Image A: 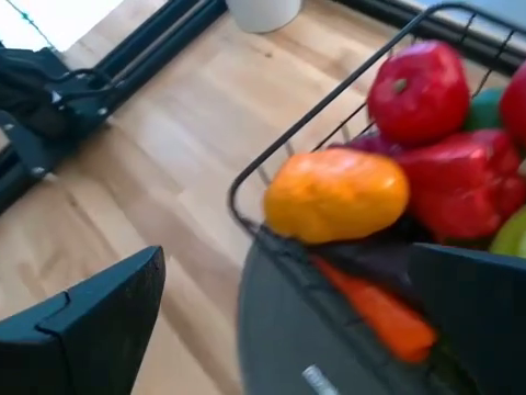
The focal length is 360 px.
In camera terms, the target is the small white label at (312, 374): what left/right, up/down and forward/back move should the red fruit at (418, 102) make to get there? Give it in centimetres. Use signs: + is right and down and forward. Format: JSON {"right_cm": -5.6, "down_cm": 20.7, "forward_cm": 6.7}
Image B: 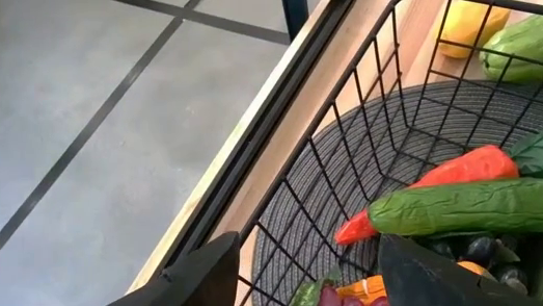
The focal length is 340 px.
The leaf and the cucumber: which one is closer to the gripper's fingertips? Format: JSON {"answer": "cucumber"}
